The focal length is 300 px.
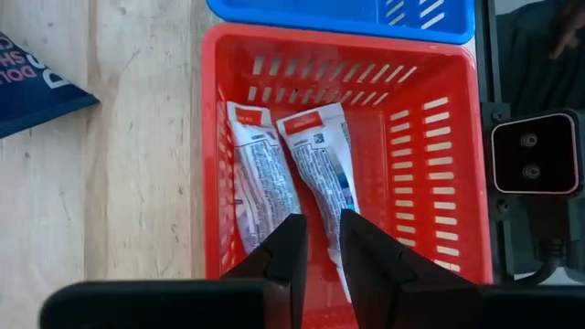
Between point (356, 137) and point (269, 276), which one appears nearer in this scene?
point (269, 276)

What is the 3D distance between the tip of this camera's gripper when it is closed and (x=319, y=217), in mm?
46

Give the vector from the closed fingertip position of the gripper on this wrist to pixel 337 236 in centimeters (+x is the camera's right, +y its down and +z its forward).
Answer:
(1.1, 1.4, 3.4)

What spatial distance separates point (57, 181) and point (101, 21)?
0.257 ft

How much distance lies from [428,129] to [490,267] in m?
0.066

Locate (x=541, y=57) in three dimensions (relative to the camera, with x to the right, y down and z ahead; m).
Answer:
(0.377, -0.169, 0.448)

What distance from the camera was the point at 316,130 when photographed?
14.5 centimetres

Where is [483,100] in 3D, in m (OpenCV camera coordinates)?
(0.125, -0.045, 0.193)

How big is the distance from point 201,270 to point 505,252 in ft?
0.612

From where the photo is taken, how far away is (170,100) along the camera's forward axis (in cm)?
14.6

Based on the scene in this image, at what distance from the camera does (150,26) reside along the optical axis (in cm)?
14.5

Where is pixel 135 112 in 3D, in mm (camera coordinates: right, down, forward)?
(-77, -26, 142)

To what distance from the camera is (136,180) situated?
141 millimetres

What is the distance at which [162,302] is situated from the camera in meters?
0.036

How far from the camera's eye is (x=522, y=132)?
164mm

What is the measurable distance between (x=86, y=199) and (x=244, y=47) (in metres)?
0.102

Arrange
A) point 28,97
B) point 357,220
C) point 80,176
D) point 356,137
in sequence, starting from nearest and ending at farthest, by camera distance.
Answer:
point 357,220
point 28,97
point 80,176
point 356,137

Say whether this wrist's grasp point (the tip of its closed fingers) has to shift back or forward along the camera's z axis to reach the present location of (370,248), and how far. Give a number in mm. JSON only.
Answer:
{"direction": "back", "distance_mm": 35}

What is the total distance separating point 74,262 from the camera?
0.133 m

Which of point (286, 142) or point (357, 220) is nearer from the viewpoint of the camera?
point (357, 220)

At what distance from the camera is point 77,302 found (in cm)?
3.6

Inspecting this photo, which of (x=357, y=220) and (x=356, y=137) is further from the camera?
(x=356, y=137)

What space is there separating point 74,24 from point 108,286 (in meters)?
0.154

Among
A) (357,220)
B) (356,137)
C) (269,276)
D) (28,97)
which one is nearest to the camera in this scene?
(269,276)

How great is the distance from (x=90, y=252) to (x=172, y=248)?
36 mm

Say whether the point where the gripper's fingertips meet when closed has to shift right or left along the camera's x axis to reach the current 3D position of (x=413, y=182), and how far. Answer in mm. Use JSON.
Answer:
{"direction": "right", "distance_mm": 51}

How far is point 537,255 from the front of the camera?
0.170 metres
